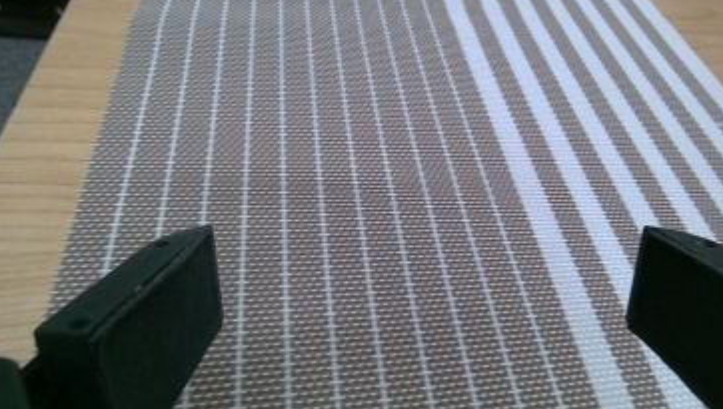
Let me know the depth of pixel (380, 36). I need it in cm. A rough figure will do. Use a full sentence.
The z-distance from the camera to pixel (380, 36) is 21 cm.
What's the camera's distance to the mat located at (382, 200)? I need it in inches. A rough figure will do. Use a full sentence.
Relative to the camera, the mat located at (382, 200) sits at a depth of 6 in.
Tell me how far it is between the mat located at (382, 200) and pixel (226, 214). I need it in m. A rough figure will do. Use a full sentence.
As the crow flies, the mat located at (382, 200) to pixel (226, 214) is 0.05 m.
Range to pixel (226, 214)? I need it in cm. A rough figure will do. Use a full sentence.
Pixel (226, 214) is at a depth of 14 cm.
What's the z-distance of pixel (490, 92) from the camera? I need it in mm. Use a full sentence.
From the viewpoint of this photo, pixel (490, 92) is 199 mm away.
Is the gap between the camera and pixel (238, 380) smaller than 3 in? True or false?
false
